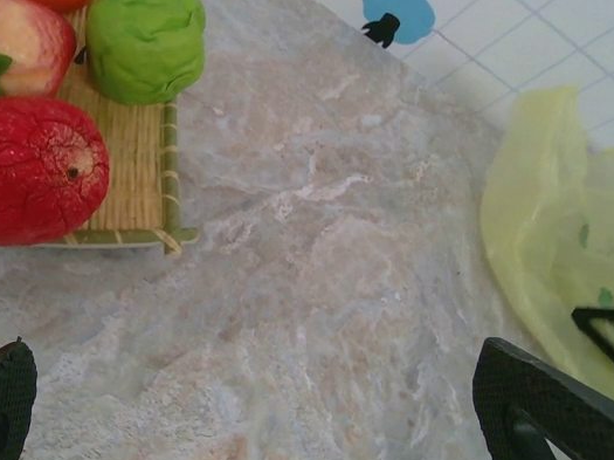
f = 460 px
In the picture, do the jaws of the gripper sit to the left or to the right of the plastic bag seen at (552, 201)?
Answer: Left
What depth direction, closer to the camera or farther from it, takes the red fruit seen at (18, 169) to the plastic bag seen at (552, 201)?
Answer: Farther
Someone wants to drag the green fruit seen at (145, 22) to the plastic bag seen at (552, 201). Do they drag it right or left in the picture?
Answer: Right
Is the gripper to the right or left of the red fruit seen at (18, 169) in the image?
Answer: Right
